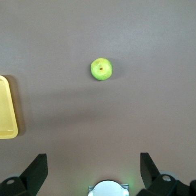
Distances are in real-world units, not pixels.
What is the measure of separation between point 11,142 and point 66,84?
1.200ft

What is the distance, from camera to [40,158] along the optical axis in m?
0.150

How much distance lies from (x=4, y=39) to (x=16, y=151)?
47.1 cm

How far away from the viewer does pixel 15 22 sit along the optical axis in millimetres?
591

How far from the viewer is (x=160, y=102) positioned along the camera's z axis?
62.4cm

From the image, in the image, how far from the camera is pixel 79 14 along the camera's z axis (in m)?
0.570

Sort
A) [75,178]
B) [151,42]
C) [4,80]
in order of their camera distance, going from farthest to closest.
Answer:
1. [75,178]
2. [4,80]
3. [151,42]

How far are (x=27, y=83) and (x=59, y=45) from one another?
0.200m

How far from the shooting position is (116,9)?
55.8 centimetres

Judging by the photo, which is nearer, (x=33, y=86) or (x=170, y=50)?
(x=170, y=50)

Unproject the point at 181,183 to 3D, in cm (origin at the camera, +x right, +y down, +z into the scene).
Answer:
(5.6, 5.7, 10.2)

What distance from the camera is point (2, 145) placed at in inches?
27.91

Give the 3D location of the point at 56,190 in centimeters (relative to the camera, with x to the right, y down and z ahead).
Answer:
(-19.7, 43.4, 74.5)

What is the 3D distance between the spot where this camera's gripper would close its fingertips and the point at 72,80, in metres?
0.489

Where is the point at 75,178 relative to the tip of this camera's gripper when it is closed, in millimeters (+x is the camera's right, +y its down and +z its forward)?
(-98, 308, 560)

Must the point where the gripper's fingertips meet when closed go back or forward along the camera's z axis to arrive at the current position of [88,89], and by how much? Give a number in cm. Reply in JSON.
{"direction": "forward", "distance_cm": 46.6}

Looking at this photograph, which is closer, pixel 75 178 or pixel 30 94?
pixel 30 94

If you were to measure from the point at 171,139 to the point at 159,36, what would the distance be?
0.420 m

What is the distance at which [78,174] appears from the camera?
0.719 metres

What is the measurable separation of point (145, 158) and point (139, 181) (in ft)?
2.215

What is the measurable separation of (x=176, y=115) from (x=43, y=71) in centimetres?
56.0

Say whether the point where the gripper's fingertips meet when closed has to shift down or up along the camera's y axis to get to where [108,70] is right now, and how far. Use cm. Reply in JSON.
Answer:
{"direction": "up", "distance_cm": 15.4}

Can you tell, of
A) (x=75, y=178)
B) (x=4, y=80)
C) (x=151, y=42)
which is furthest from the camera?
(x=75, y=178)

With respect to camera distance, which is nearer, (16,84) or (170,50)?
(170,50)

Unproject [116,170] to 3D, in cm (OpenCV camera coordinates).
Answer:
(8.4, 32.6, 70.3)

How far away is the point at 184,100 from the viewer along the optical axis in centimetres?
61.6

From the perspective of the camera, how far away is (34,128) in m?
0.681
